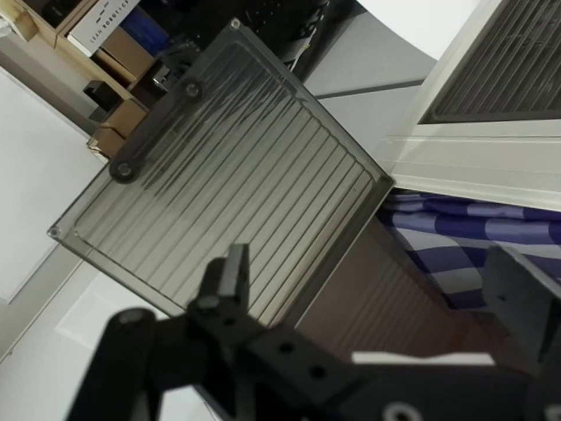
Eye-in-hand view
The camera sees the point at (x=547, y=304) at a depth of 4.9 inches.
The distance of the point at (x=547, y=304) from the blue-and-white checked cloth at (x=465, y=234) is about 8.9 inches.
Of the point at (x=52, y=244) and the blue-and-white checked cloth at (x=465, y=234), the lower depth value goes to the blue-and-white checked cloth at (x=465, y=234).
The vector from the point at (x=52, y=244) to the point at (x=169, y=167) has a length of 93.4 inches.
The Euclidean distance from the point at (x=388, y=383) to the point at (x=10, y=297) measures 104.8 inches.
